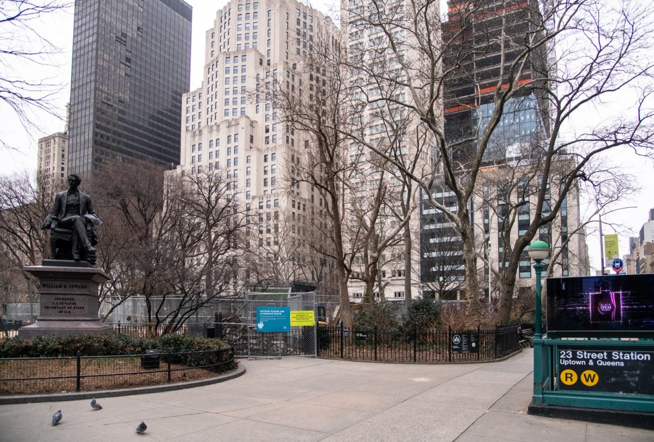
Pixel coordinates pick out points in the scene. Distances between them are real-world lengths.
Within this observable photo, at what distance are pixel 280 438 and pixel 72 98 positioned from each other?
126ft

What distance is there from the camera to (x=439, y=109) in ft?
86.7

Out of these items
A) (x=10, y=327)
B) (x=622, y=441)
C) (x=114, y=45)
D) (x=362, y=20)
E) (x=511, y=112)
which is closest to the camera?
(x=622, y=441)

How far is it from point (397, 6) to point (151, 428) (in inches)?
625

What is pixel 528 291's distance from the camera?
51062 mm

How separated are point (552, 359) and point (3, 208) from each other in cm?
3450

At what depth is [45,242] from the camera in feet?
100

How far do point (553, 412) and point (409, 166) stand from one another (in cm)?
2368

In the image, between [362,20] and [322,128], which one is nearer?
[362,20]

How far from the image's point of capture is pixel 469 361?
1595 centimetres

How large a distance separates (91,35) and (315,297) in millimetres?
22467

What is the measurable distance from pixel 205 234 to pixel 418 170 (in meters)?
22.4

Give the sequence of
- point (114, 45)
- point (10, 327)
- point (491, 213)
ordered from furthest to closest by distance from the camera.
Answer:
point (491, 213) > point (114, 45) > point (10, 327)

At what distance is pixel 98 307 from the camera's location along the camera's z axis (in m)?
14.6

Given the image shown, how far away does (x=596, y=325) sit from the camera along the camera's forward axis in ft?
26.4

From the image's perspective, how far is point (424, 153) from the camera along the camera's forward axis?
31.7 metres

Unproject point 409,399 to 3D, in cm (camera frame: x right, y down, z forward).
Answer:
(168, 364, 970)

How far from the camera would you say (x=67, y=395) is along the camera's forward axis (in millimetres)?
9062

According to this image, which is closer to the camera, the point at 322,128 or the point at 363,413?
the point at 363,413

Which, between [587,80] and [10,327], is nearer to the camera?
[587,80]

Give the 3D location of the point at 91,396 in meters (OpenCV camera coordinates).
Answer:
(-4.64, 3.46, 9.33)

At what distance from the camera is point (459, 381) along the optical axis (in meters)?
12.0

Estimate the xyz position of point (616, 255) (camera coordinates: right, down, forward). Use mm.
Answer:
(17039, 2042, 27953)
